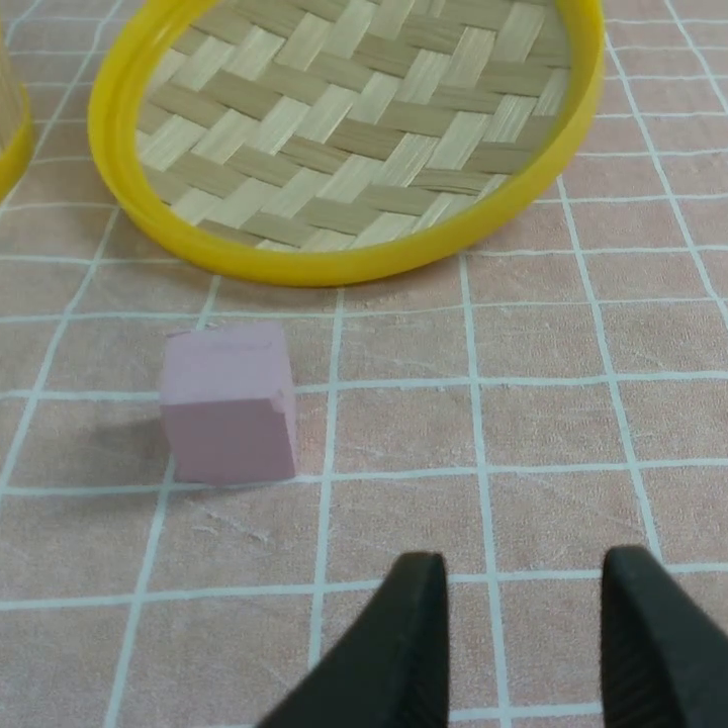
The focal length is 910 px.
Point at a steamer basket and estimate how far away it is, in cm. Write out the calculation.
Location: (329, 134)
Edges: (91, 143), (579, 143)
Size in pixels = 579 - 91 = 488 px
Real size ≈ 21.0 cm
Distance from the camera = focal length × real size / size in pixels = 910 × 21.0 / 488 = 39.2 cm
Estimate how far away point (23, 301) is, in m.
0.344
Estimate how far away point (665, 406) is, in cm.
30.7
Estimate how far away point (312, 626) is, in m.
0.243
